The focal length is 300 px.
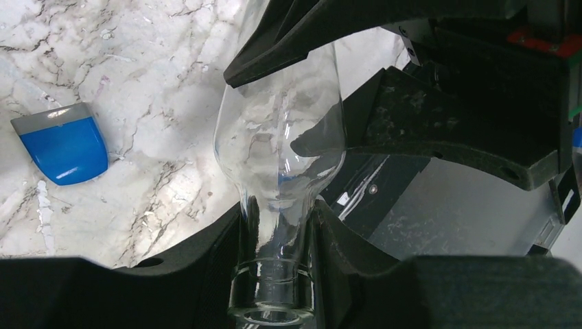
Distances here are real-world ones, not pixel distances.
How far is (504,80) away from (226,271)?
115 millimetres

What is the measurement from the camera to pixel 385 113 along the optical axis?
155 mm

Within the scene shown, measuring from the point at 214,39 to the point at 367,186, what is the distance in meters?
0.234

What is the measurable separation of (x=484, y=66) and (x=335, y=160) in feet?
0.216

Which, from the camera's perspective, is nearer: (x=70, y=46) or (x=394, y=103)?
(x=394, y=103)

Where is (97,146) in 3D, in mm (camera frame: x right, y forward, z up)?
(-139, 209, 15)

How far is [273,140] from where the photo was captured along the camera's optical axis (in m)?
0.120

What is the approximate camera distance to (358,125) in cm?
16.1

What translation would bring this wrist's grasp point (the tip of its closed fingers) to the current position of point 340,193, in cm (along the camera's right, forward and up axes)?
(6.2, 20.0, -1.1)

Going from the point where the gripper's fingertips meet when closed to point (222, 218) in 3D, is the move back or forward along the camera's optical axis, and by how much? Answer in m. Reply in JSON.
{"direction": "back", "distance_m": 0.037}

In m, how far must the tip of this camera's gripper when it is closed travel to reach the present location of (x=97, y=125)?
0.161

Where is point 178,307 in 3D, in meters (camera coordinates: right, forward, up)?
(-0.022, 0.056, -0.026)

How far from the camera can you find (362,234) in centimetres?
37.4

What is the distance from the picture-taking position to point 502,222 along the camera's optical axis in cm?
53.3

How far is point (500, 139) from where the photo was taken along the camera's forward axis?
11.7cm

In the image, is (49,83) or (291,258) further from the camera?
(49,83)

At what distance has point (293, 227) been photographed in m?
0.110

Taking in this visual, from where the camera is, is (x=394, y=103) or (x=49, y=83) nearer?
(x=394, y=103)

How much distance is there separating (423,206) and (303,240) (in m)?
0.359

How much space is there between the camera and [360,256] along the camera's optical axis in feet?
0.253

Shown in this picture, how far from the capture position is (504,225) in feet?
1.762

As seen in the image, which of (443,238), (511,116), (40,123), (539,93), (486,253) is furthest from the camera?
(486,253)

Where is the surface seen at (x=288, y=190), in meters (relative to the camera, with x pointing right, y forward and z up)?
(-0.002, 0.116, -0.009)

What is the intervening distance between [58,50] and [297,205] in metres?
0.214

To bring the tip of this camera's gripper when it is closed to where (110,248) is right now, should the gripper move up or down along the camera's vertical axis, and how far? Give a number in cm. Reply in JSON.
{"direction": "down", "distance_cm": 4.8}

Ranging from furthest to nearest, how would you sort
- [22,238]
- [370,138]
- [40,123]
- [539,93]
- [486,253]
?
[486,253] → [22,238] → [40,123] → [370,138] → [539,93]

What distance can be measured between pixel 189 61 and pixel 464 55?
20.9 cm
